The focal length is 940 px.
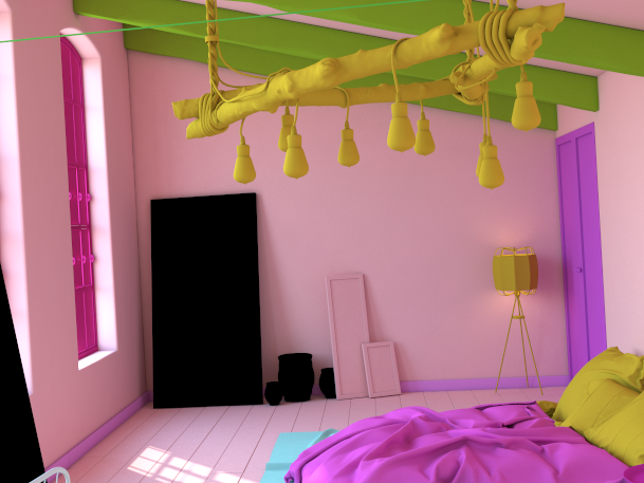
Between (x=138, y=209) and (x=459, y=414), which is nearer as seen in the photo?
(x=459, y=414)

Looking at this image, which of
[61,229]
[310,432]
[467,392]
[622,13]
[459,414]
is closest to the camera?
[622,13]

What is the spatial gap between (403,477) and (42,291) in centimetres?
321

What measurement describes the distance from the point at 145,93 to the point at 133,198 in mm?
1150

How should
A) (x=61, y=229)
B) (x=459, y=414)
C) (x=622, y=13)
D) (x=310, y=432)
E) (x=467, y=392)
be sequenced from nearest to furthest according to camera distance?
(x=622, y=13) → (x=459, y=414) → (x=61, y=229) → (x=310, y=432) → (x=467, y=392)

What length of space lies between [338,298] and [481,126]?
234 centimetres

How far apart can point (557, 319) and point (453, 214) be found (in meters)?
1.54

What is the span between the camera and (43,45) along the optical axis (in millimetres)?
7395

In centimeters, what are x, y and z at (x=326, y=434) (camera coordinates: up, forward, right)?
(-167, 812, 3)

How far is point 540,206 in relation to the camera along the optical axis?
390 inches

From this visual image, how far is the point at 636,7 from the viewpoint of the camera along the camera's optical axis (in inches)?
225

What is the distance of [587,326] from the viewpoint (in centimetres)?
900

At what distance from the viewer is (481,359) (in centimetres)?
997

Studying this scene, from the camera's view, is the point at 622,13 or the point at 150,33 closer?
the point at 622,13

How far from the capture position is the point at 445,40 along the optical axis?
3.24m

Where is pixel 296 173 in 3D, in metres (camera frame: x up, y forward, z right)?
(0.27, 3.71, -0.10)

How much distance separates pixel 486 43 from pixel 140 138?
289 inches

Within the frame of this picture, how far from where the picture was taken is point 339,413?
9.04 meters

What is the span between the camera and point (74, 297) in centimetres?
785

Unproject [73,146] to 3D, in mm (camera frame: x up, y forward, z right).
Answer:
(900, 8731, -2348)

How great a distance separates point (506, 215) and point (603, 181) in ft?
6.42

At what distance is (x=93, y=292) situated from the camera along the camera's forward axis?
9.09 metres

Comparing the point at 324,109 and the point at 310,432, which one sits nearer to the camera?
the point at 310,432
